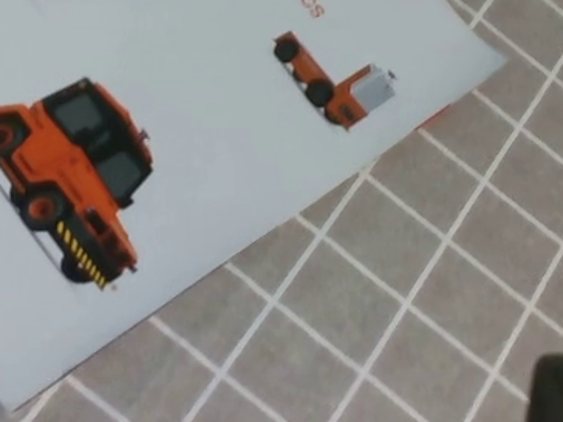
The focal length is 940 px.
Range to pixel column 293, row 314?
Answer: 40.0 cm
farther from camera: pixel column 92, row 365 or pixel column 526, row 51?
Answer: pixel column 526, row 51
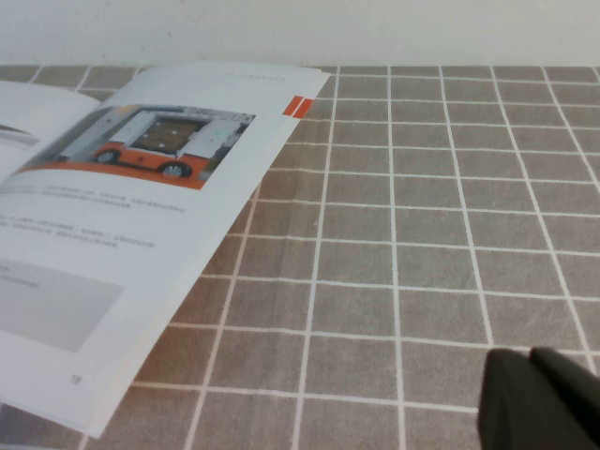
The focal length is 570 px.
Range to pixel column 446, row 52?
Answer: 54.7 cm
farther from camera: pixel column 183, row 417 or pixel column 392, row 213?
Answer: pixel column 392, row 213
